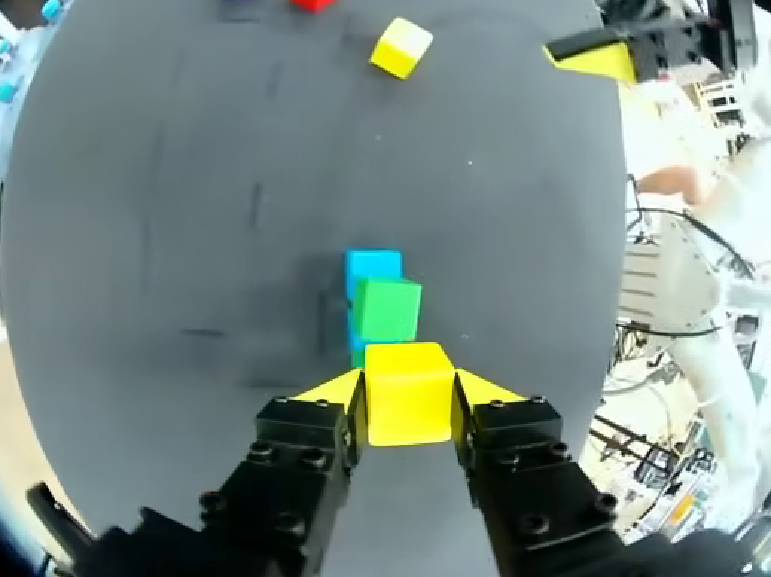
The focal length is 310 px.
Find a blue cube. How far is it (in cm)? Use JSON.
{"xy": [362, 263], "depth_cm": 18.1}
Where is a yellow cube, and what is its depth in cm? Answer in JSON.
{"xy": [399, 51], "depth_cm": 18.0}
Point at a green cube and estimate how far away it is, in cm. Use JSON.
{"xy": [386, 308], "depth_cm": 15.7}
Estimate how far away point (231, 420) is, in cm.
18.2
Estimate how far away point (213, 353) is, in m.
0.178
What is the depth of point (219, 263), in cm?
17.9
